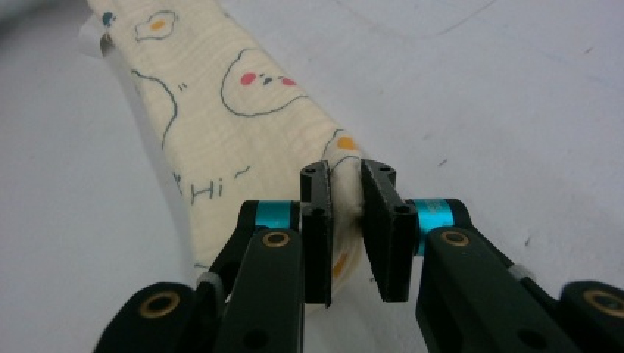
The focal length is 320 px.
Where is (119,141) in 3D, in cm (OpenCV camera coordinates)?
(-11.4, -2.0, 19.0)

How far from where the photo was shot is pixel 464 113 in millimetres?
144

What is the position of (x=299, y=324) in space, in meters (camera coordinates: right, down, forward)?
(-0.002, 0.023, 0.048)

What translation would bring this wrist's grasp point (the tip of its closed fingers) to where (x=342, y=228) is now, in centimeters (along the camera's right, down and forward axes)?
(0.0, 0.9, -2.0)

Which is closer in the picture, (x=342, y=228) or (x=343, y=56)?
(x=342, y=228)

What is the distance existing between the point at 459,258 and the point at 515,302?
0.012m

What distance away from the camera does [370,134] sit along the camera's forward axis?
15.0 cm

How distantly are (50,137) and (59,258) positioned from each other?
0.310ft

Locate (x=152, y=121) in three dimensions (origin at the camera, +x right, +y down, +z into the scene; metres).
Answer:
(-0.084, -0.029, 0.168)

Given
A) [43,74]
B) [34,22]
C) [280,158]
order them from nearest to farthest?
[280,158]
[43,74]
[34,22]

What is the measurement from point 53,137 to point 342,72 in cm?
19.1

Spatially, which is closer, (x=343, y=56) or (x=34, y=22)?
(x=343, y=56)

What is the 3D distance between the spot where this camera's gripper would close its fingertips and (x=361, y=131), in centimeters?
5.1

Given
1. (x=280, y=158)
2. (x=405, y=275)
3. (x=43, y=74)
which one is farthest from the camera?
(x=43, y=74)

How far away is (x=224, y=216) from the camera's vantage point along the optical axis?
0.378 ft

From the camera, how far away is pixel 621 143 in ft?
0.399

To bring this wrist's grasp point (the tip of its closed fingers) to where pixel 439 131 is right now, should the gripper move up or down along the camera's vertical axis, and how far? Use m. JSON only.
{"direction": "up", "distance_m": 0.026}

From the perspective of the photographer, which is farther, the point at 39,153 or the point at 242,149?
the point at 39,153

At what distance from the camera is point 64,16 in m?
0.291

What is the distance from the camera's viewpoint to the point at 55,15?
297mm

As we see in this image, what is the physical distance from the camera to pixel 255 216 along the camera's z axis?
0.078m

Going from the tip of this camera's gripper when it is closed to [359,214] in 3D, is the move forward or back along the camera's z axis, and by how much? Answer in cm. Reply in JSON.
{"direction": "back", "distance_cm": 1.9}

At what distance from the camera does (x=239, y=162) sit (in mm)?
124

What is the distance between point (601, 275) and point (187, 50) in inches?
8.32

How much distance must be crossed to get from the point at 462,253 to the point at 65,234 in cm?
18.9

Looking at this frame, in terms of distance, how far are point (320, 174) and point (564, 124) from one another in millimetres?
111

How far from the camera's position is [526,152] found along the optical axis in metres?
0.129
